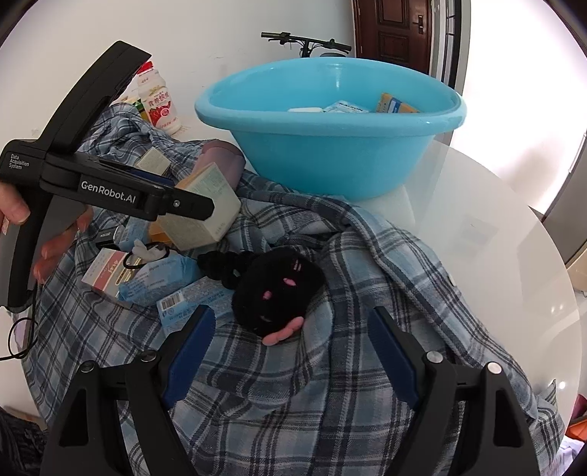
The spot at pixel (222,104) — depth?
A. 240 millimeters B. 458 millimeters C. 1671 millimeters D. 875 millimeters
A
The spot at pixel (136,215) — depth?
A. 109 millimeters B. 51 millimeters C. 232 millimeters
A
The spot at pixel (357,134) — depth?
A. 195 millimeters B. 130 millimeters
B
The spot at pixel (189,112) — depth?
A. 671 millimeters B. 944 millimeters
B
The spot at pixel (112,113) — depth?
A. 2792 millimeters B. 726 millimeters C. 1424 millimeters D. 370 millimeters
D
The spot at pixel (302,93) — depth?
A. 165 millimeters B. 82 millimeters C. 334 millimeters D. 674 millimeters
C
